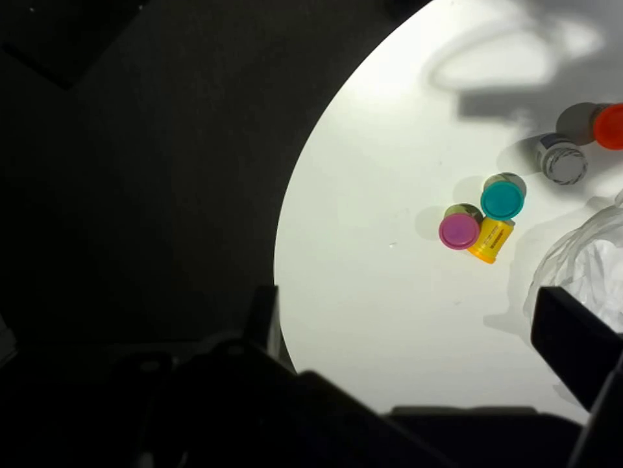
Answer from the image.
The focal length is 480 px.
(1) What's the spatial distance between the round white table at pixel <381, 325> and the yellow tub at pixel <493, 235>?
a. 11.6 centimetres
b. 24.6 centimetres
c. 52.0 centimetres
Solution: b
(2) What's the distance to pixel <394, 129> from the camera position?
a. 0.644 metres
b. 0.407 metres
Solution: a
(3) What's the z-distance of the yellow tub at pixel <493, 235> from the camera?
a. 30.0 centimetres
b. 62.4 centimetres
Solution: b
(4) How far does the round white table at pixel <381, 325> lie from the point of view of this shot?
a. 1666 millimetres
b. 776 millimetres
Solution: b
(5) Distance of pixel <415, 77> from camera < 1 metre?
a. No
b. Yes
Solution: b
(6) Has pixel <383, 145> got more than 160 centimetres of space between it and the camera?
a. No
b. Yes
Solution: a
